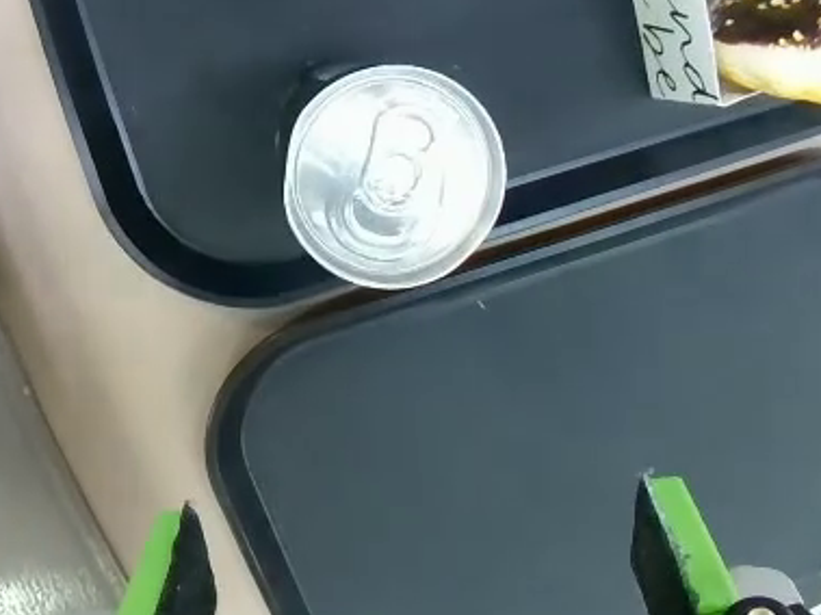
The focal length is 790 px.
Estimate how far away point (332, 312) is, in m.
0.304
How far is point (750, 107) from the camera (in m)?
0.303
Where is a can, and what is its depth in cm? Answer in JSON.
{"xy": [397, 172], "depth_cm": 17.5}
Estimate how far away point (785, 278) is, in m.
0.329
